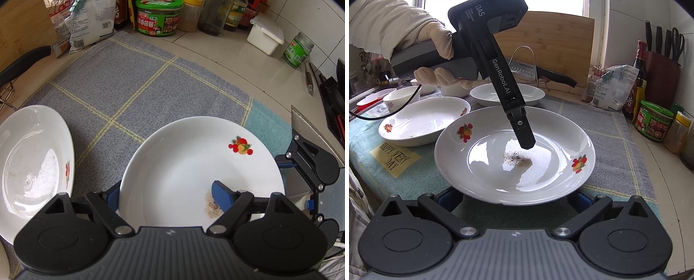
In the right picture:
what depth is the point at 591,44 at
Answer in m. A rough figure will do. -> approx. 0.38 meters
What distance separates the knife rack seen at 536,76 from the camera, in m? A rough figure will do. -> approx. 0.45 meters
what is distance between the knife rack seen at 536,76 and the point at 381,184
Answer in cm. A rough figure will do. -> approx. 46 centimeters
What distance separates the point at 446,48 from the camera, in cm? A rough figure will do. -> approx. 14 centimeters
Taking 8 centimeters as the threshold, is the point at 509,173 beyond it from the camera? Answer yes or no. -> yes
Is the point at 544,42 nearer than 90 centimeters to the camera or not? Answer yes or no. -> yes
